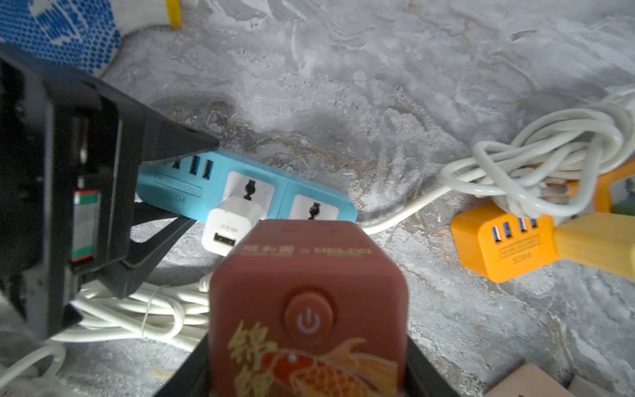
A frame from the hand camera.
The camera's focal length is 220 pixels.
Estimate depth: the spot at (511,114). 20.6 cm
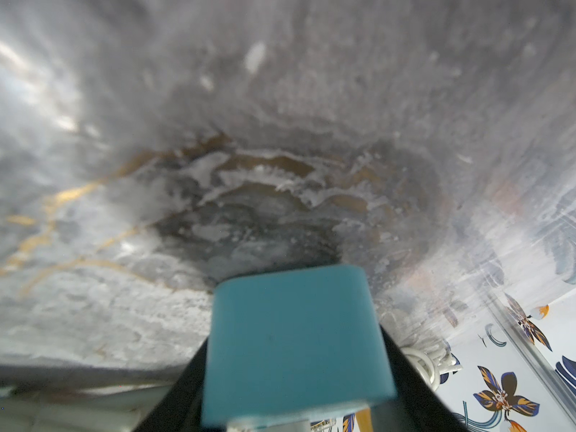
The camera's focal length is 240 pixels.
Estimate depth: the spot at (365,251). 8.1 cm
